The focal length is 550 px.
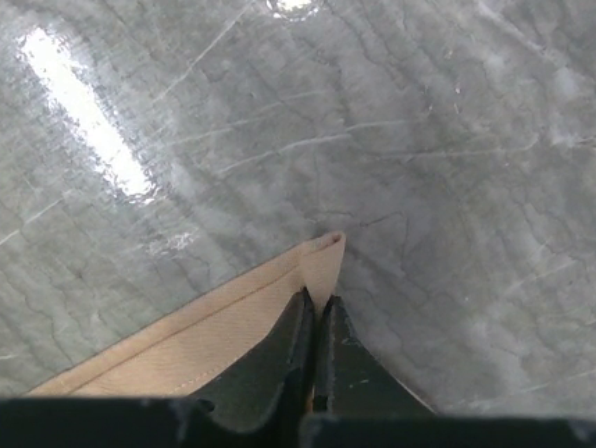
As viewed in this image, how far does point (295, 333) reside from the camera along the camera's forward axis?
0.112 meters

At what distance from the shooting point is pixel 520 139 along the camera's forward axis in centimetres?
13.9

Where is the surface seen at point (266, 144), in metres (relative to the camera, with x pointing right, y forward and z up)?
(-0.008, 0.141, 0.020)

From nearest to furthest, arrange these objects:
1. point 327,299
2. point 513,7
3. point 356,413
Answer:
point 356,413
point 513,7
point 327,299

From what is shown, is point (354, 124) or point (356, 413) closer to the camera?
point (356, 413)

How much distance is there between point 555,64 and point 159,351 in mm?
133

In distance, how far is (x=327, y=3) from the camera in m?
0.132

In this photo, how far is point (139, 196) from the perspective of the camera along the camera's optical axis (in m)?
0.146

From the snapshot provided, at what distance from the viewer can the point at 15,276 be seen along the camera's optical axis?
0.154 m

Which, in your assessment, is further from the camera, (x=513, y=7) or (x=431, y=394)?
(x=431, y=394)

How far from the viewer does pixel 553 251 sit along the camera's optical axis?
0.483 feet

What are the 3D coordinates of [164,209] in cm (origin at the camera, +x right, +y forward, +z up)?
(-3.5, 14.7, 0.4)

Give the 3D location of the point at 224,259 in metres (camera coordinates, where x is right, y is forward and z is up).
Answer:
(-0.020, 0.151, -0.010)

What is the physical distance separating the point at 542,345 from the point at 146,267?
0.117 m

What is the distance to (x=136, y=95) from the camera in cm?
13.9

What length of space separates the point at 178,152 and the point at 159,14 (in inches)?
1.29

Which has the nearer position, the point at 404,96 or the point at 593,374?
the point at 404,96

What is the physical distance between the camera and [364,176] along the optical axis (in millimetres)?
143

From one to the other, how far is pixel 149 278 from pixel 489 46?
108mm

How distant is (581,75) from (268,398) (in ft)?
0.372

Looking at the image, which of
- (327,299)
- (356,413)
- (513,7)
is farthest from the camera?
(327,299)

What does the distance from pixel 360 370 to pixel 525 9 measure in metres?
0.098

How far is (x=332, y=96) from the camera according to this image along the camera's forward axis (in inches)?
5.42
